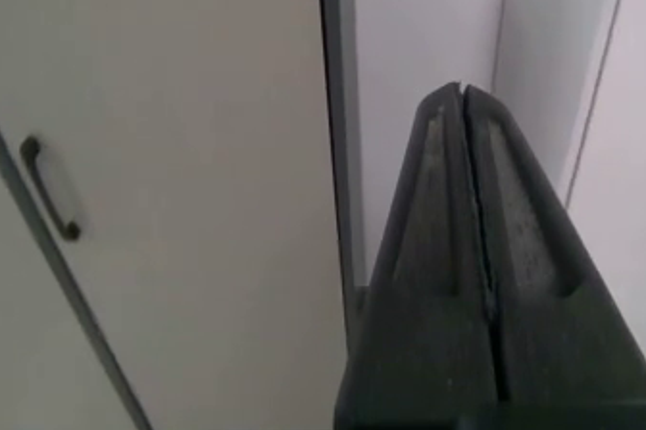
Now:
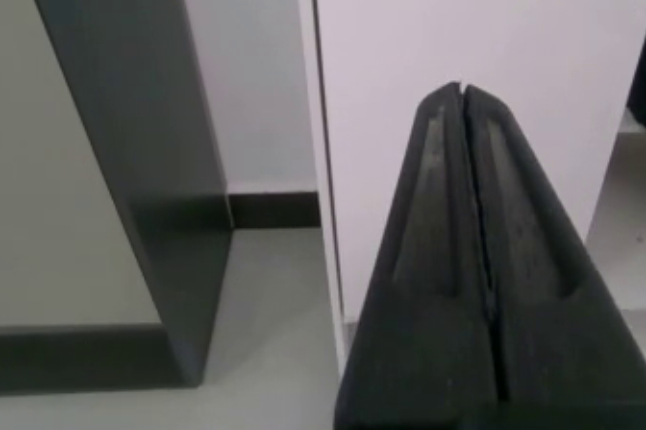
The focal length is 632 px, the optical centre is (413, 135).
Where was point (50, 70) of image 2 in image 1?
[328, 257]
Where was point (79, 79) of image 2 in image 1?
[346, 261]
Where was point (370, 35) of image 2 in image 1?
[600, 232]
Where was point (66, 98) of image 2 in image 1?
[333, 276]
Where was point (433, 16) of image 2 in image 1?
out of view
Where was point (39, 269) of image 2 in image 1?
[264, 393]
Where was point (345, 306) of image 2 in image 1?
hidden
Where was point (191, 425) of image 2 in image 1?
out of view
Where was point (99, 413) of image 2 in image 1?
out of view
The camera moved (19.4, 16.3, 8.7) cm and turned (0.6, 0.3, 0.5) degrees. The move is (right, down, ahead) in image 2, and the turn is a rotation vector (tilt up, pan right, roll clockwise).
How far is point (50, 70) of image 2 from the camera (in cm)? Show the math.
Same point in image 1: (328, 257)
Lens distortion: small
Corrected for the turn = (328, 257) rotated by (-0.6, -0.3, -0.5) degrees = (326, 265)
Shift in x = 326 − 50 = 276 px
Pixels from centre = 326 − 413 = -87 px
Depth = (focal length × move right − pixels from centre × move ahead) / shift = (632 × 19.4 − (-87) × 8.7) / 276 = (12260.8 − (-756.9)) / 276 = 13017.7 / 276 = 47.2 cm
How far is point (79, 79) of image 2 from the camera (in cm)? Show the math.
Same point in image 1: (346, 261)
Lens distortion: small
Corrected for the turn = (346, 261) rotated by (-0.6, -0.3, -0.5) degrees = (344, 269)
Shift in x = 344 − 79 = 265 px
Pixels from centre = 344 − 413 = -69 px
Depth = (focal length × move right − pixels from centre × move ahead) / shift = (632 × 19.4 − (-69) × 8.7) / 265 = (12260.8 − (-600.3)) / 265 = 12861.1 / 265 = 48.5 cm
